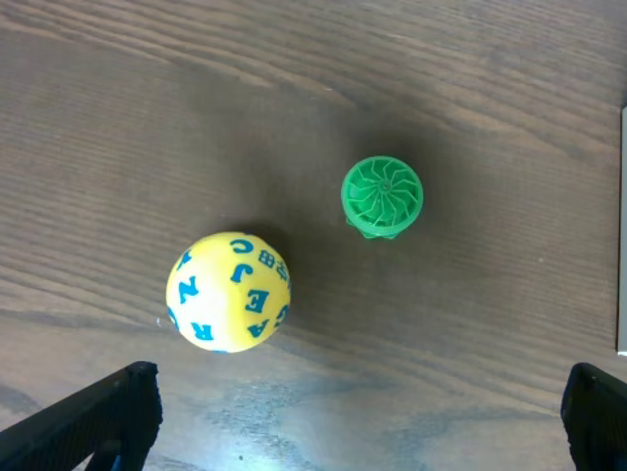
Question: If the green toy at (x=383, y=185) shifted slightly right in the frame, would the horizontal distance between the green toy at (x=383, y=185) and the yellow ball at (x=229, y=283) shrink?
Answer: No.

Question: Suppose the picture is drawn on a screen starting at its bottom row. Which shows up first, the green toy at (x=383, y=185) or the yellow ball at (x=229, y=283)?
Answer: The yellow ball.

